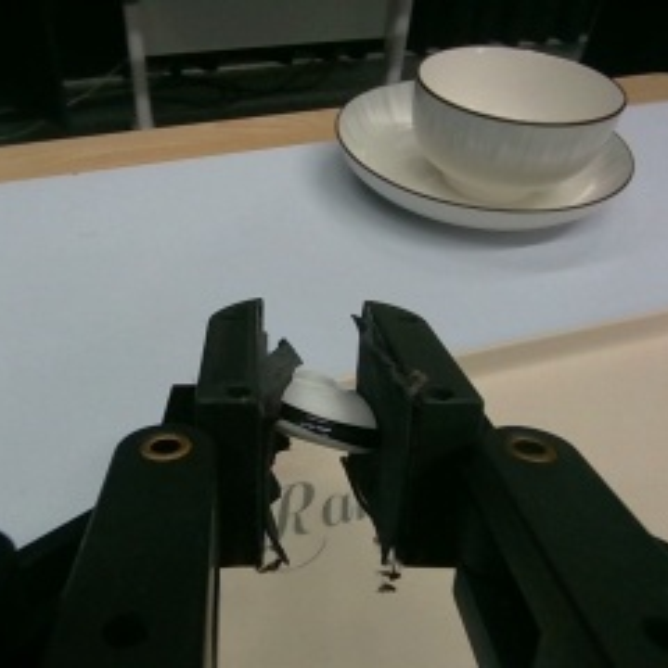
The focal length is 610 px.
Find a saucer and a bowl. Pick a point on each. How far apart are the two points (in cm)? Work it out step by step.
Saucer: pixel (438, 204), depth ≈ 32.6 cm
Bowl: pixel (505, 154), depth ≈ 31.6 cm
Offset in the image plane ≈ 4.0 cm
Depth offset = 32.6 − 31.6 = 1.0 cm
Distance = √(offset in the image plane² + depth offset²) = √(4.0² + 1.0²) = 4.1 cm
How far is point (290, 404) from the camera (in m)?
0.10
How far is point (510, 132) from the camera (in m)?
0.31
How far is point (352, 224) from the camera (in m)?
0.36
